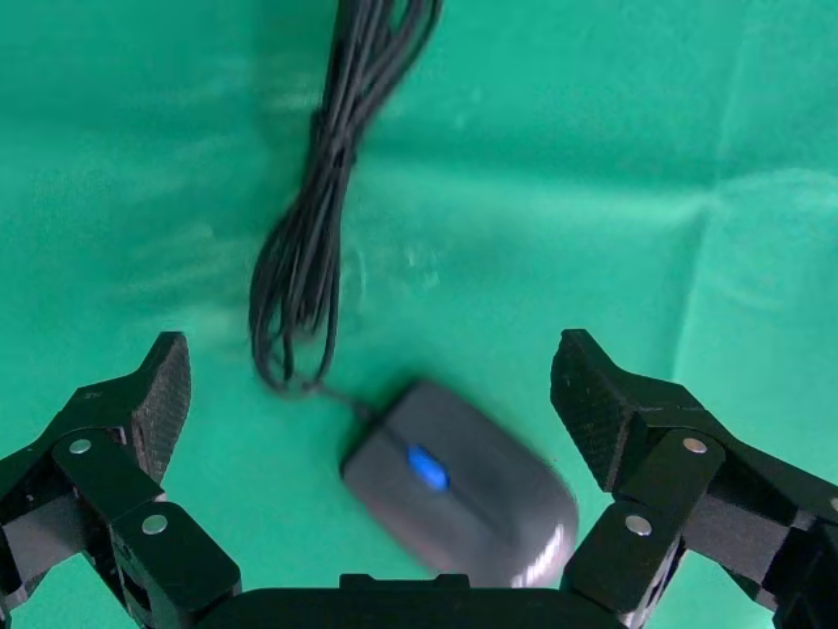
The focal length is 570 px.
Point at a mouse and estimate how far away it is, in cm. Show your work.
Position in the image: (460, 481)
Endpoints: (416, 559), (516, 436)
Size in the image = √((516 − 416)² + (559 − 436)²) = 159 px
Real size ≈ 6.5 cm
Depth = focal length × real size ÷ size in the image = 570 × 6.5 ÷ 159 = 23.3 cm
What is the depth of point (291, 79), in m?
0.19
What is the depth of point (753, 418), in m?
0.26
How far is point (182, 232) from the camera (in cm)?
19.4
